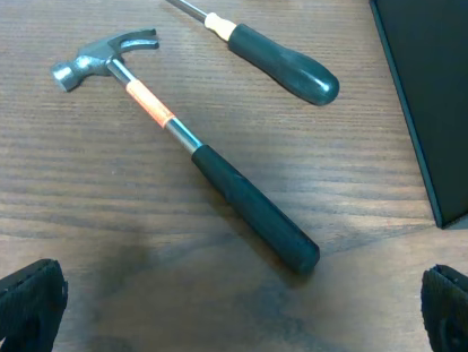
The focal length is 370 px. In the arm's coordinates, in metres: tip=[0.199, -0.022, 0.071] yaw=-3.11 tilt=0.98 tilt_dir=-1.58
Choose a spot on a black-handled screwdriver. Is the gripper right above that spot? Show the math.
Black-handled screwdriver: pixel (296, 71)
Spot straight below the gripper: (230, 318)
Gap right in the picture ≈ 0.035 m
Gap up in the picture ≈ 0.133 m
Picture right, in the arm's axes = (cos(yaw), sin(yaw)) = (cos(-3.11), sin(-3.11)) = (-1.000, -0.032)
Picture up, in the arm's axes = (-sin(yaw), cos(yaw)) = (0.032, -1.000)
Move = gap right × picture right + gap up × picture up = 0.035 × (-1.000, -0.032) + 0.133 × (0.032, -1.000) = (-0.031, -0.134) m
Goal = tip + move = (0.199, -0.022) + (-0.031, -0.134) = (0.168, -0.156) m
Distance to move = √((-0.031)² + (-0.134)²) = 0.138 m
Lined up (within 0.02 m)? 0.138 ≥ 0.02, so no
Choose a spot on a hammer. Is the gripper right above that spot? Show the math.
Hammer: pixel (98, 61)
Spot straight below the gripper: (230, 318)
Gap right in the picture ≈ -0.082 m
Gap up in the picture ≈ 0.137 m
Picture right, in the arm's axes = (cos(yaw), sin(yaw)) = (cos(-3.11), sin(-3.11)) = (-1.000, -0.032)
Picture up, in the arm's axes = (-sin(yaw), cos(yaw)) = (0.032, -1.000)
Move = gap right × picture right + gap up × picture up = -0.082 × (-1.000, -0.032) + 0.137 × (0.032, -1.000) = (0.086, -0.134) m
Goal = tip + move = (0.199, -0.022) + (0.086, -0.134) = (0.285, -0.156) m
Distance to move = √(0.086² + (-0.134)²) = 0.159 m
Lined up (within 0.02 m)? 0.159 ≥ 0.02, so no
